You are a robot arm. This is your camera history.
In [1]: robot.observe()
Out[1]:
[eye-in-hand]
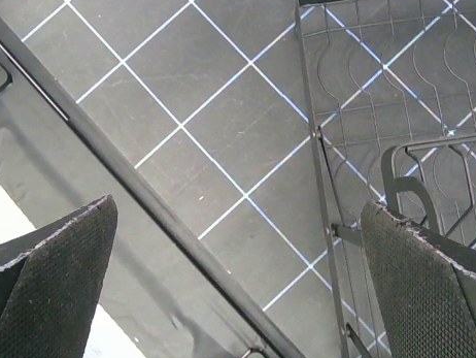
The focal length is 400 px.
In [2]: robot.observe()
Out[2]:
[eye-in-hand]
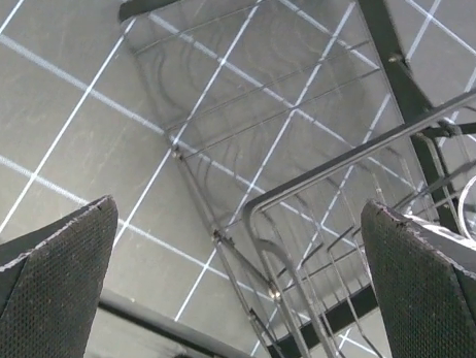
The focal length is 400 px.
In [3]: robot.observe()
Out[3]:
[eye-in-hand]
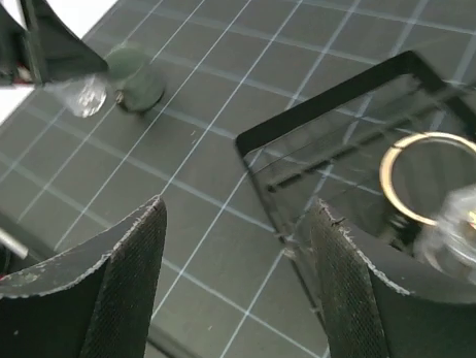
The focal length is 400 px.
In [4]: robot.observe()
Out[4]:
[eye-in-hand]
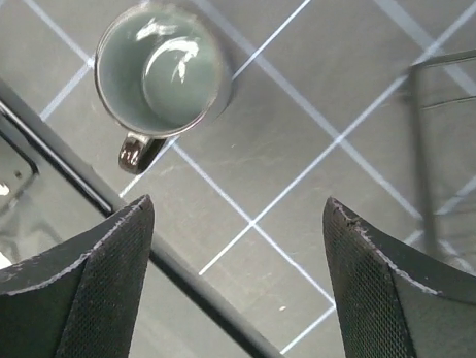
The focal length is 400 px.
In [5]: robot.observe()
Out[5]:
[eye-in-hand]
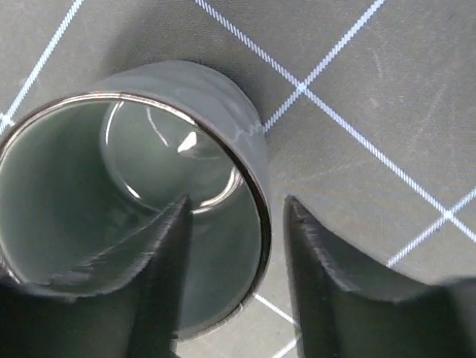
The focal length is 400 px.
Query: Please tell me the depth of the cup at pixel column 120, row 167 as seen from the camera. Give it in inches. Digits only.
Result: 8
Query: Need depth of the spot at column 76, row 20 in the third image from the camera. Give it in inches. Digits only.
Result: 36
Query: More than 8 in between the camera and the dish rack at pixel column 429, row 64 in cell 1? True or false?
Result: True.
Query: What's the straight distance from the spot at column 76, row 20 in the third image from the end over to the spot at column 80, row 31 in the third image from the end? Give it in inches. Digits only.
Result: 1
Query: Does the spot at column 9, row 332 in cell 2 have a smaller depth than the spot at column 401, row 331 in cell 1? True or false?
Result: True.
